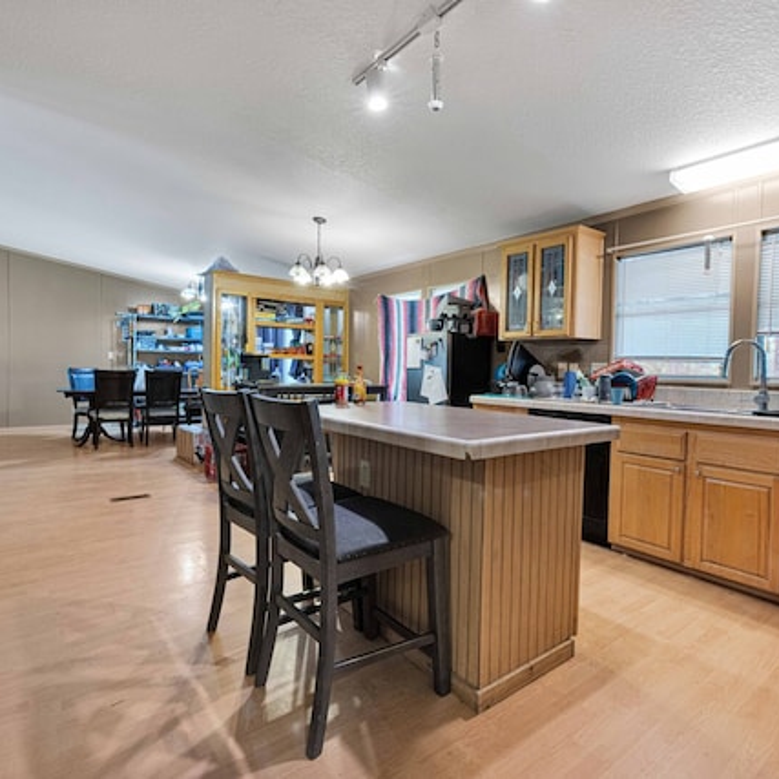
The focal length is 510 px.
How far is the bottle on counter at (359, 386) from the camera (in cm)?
268.8
